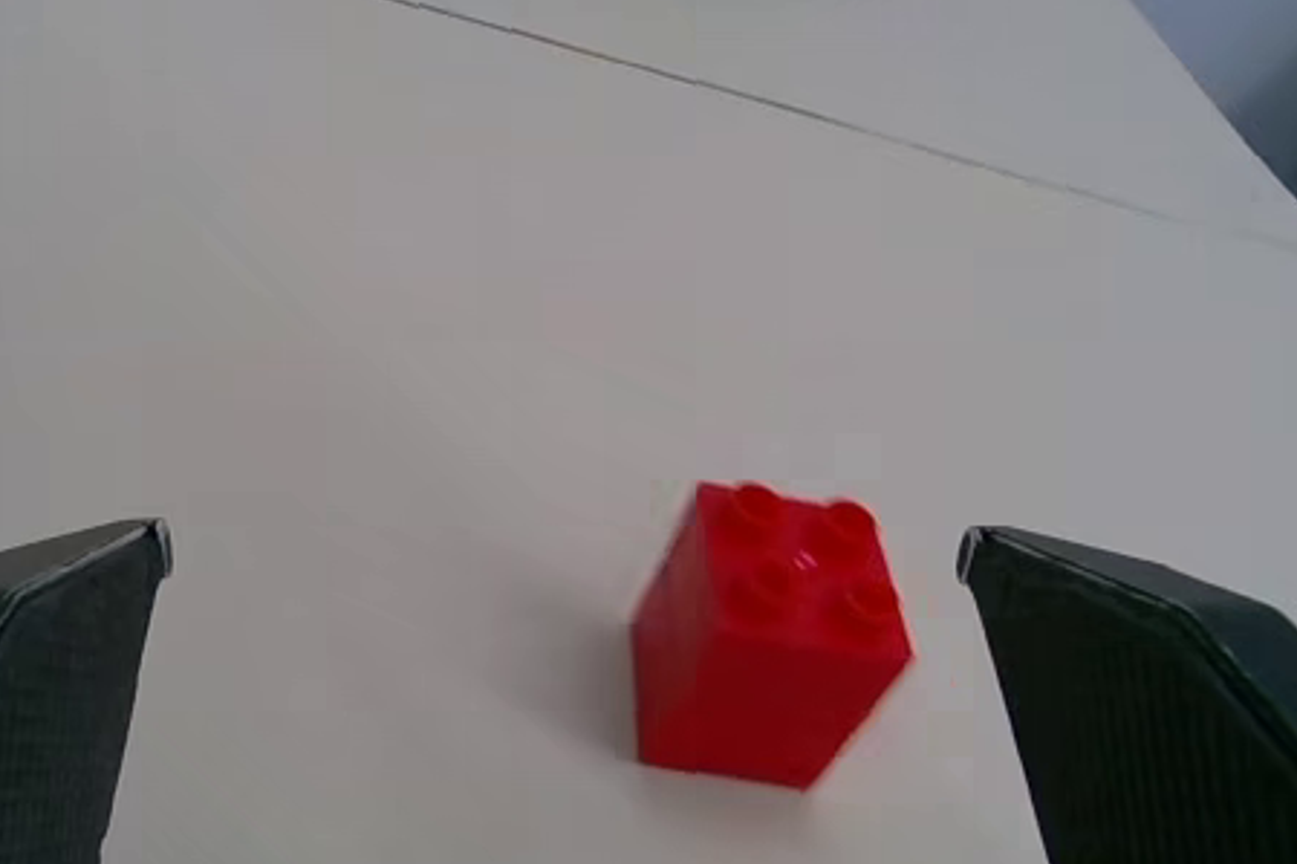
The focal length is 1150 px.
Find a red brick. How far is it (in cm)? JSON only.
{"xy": [769, 634], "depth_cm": 16.7}
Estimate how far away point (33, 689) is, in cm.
7.2
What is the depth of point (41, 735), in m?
0.073
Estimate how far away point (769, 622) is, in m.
0.168
